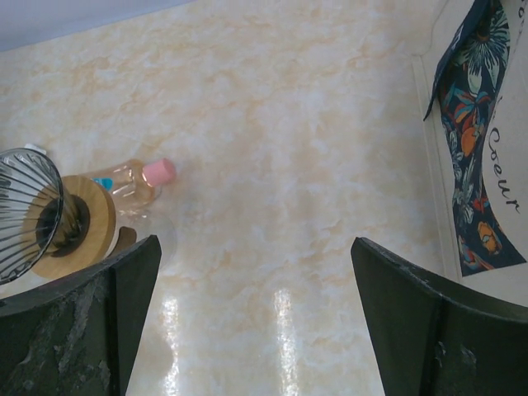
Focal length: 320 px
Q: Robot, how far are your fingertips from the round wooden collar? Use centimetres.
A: 20.3 centimeters
